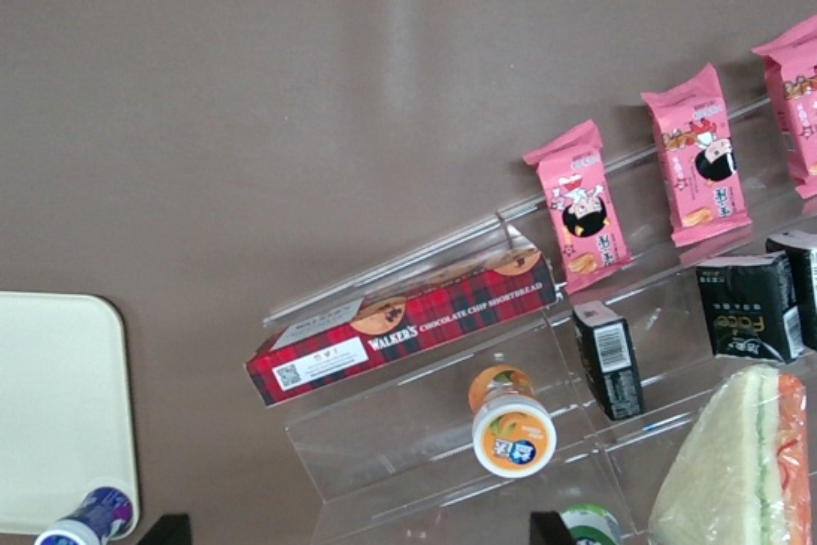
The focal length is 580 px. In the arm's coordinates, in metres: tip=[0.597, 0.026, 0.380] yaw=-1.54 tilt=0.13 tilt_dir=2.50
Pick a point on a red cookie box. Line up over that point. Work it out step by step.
Red cookie box: at (396, 336)
Going straight down, the gripper lands at: (421, 306)
Gap right in the image: about -0.019 m
Gap up in the image: about -0.022 m
Image right, in the arm's axes = (cos(yaw), sin(yaw)) = (cos(-1.54), sin(-1.54)) = (0.031, -1.000)
Image up, in the arm's axes = (-sin(yaw), cos(yaw)) = (1.000, 0.031)
Move = gap right * image right + gap up * image up = -0.019 * (0.031, -1.000) + (-0.022) * (1.000, 0.031) = (-0.023, 0.018) m
New position = tip + move = (0.597, 0.026) + (-0.023, 0.018) = (0.574, 0.044) m
Distance to move = sqrt((-0.023)^2 + 0.018^2) = 0.029 m
Lined up to begin with (within 0.02 m)? 0.029 >= 0.02, so no
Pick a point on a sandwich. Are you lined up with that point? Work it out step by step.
Sandwich: at (747, 484)
Going straight down, the gripper lands at: (421, 306)
Gap right in the image: about 0.194 m
Gap up in the image: about -0.084 m
Image right, in the arm's axes = (cos(yaw), sin(yaw)) = (cos(-1.54), sin(-1.54)) = (0.031, -1.000)
Image up, in the arm's axes = (-sin(yaw), cos(yaw)) = (1.000, 0.031)
Move = gap right * image right + gap up * image up = 0.194 * (0.031, -1.000) + (-0.084) * (1.000, 0.031) = (-0.078, -0.197) m
New position = tip + move = (0.597, 0.026) + (-0.078, -0.197) = (0.519, -0.171) m
Distance to move = sqrt((-0.078)^2 + (-0.197)^2) = 0.212 m
Lined up (within 0.02 m)? 0.212 >= 0.02, so no
